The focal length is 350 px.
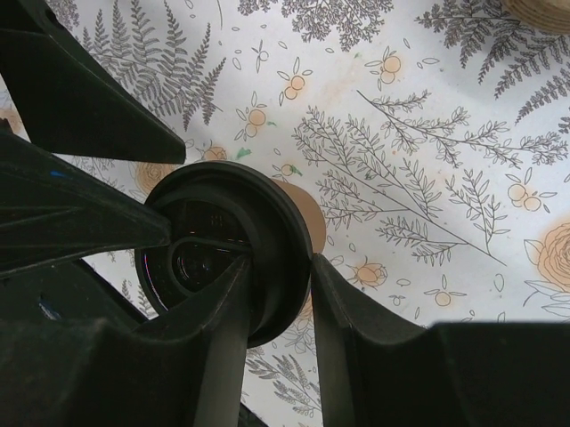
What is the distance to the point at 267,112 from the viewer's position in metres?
0.244

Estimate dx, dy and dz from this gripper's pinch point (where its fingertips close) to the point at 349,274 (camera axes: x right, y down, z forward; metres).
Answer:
(0.045, 0.020, 0.089)

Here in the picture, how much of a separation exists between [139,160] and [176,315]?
128 millimetres

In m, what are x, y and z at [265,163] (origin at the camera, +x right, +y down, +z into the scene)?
(-0.014, -0.038, 0.249)

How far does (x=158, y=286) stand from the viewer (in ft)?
0.525

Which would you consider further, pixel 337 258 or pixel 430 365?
pixel 337 258

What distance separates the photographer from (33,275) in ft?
1.149

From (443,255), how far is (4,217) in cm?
22.0

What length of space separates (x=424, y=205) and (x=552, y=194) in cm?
6.8

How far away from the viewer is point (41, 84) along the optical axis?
0.153 metres

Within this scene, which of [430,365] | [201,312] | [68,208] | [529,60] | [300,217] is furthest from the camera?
[529,60]

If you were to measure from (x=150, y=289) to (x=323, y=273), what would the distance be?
87 millimetres

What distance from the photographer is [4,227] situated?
123 millimetres

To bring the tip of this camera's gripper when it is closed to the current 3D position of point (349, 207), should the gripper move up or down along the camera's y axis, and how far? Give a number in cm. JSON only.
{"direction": "up", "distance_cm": 2.6}

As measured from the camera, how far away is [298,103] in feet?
0.772

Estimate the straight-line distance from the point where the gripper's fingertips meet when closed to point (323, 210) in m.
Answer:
0.097

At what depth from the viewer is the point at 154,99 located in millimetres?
273

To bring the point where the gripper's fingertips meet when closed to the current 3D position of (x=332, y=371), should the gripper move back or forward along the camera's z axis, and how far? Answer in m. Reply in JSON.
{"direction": "back", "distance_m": 0.069}

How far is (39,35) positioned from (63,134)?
47 mm

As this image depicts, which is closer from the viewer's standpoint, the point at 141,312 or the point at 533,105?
the point at 533,105

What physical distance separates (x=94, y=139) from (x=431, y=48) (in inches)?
7.64

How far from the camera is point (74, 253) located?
0.139 metres

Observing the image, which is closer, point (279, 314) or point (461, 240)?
point (279, 314)

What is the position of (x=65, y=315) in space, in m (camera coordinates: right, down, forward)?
(-0.217, 0.097, 0.342)

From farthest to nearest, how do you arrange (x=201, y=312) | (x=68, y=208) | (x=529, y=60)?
(x=529, y=60) → (x=68, y=208) → (x=201, y=312)

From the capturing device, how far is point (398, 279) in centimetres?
22.8

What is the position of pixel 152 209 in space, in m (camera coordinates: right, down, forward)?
(-0.056, -0.003, 0.146)
